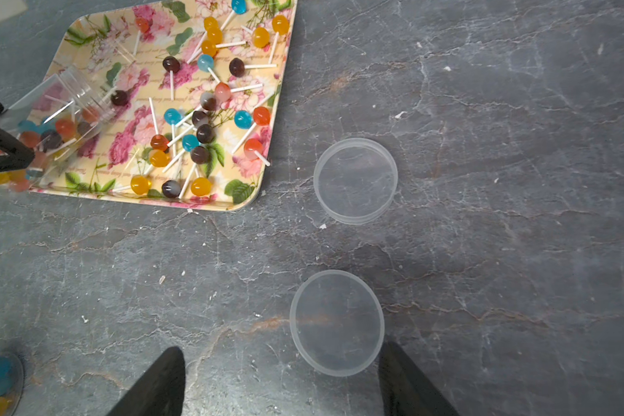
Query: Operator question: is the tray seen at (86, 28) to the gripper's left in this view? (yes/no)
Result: Yes.
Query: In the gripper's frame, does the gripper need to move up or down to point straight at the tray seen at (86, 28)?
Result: Up.
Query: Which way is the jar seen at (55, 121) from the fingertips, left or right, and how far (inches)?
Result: Left 8.5in.
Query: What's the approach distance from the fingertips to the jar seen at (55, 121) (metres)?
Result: ~0.212m.
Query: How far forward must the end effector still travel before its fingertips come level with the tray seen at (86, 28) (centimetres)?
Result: ~34.3cm.
